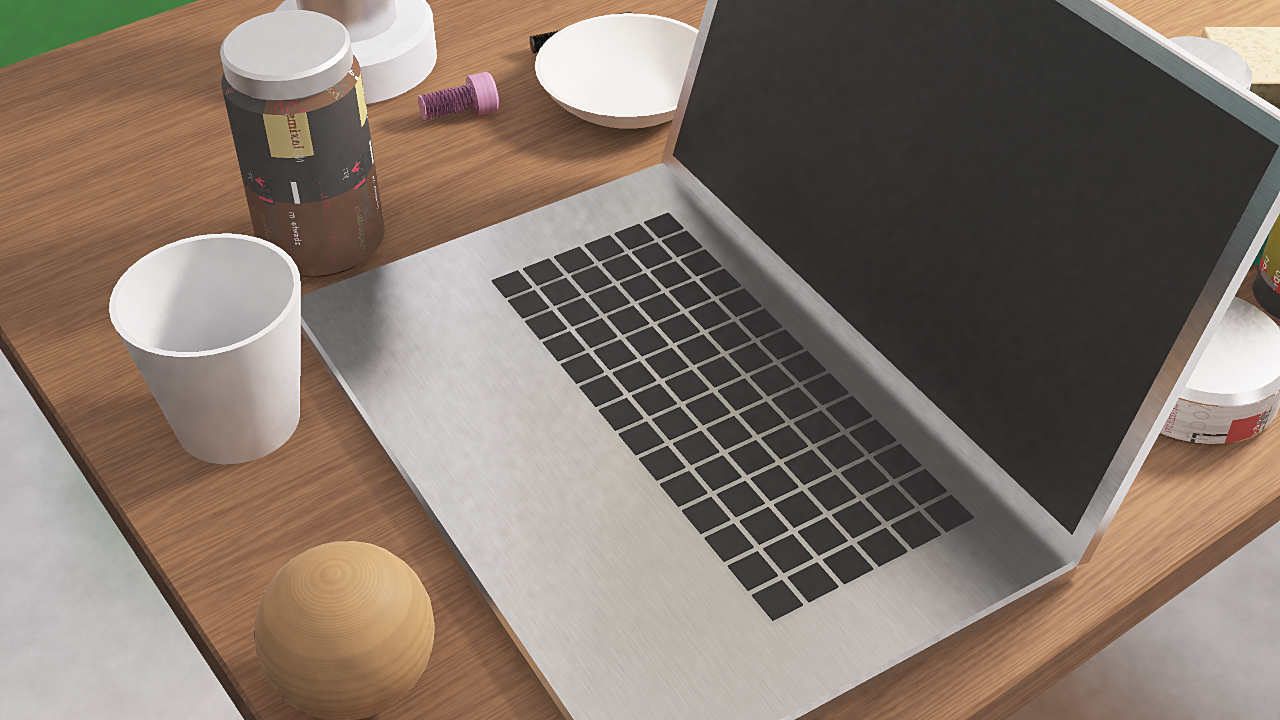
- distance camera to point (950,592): 68.9 centimetres.
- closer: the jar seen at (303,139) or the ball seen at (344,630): The ball.
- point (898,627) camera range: 67.5 centimetres.
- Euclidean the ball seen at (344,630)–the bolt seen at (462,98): 43.7 centimetres.
